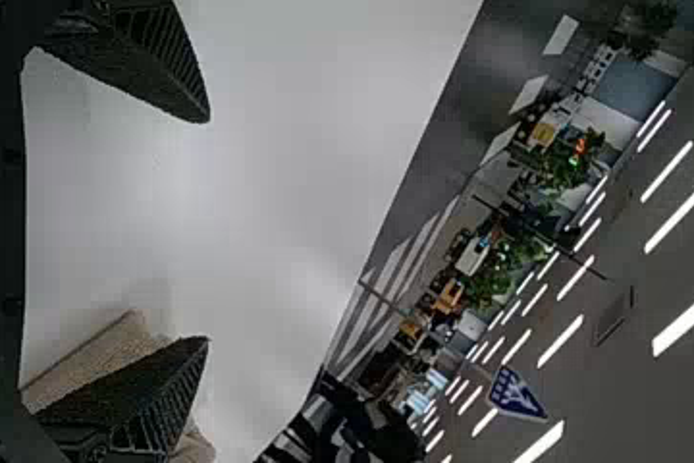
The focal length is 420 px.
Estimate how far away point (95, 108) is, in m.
0.175
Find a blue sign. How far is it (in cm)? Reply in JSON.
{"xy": [513, 400], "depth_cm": 320.3}
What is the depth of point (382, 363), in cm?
770.3
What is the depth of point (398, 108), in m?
0.441
